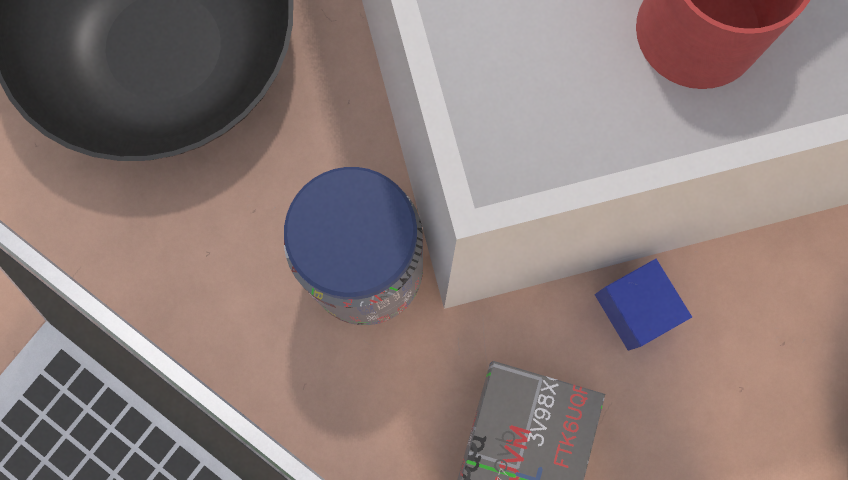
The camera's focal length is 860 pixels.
**Question:** does the block at <643, 305> exceed 30 inches in distance from the camera
Yes or no?
**Answer:** No.

**Question:** If I'm looking through this camera, how far away is the jar at <355, 244>? Answer in inches. Just the number.
**Answer:** 17.0

**Question:** Who's farther from the camera here, the point at <365, 235> or the point at <816, 415>?
**Answer:** point at <816, 415>

**Question:** Quick check: how far is the block at <643, 305> from the jar at <355, 244>? Answer in inches. Just the number.
**Answer:** 7.3

**Question:** Could you work out the distance between the point at <543, 150> and the point at <638, 139>? Answer in inches. Just the number.
**Answer:** 2.5

